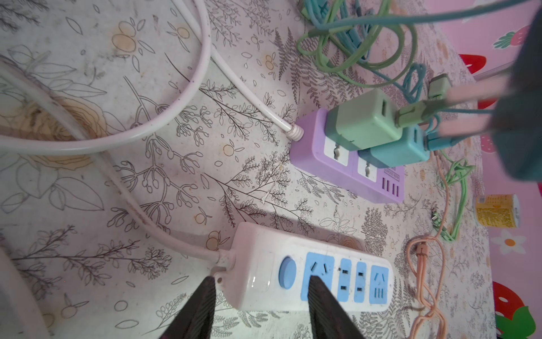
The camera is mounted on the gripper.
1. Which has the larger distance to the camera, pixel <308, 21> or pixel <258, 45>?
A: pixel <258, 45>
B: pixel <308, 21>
B
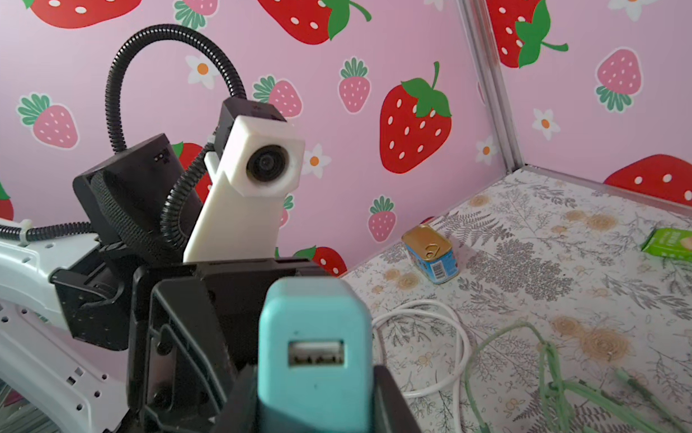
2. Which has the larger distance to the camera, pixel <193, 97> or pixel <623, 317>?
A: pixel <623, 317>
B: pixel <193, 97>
B
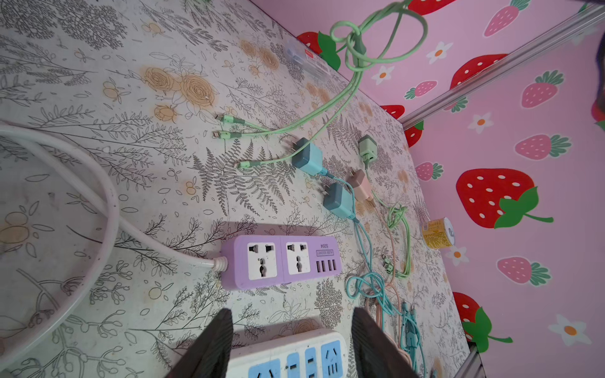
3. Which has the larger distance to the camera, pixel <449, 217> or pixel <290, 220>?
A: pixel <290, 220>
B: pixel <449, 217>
B
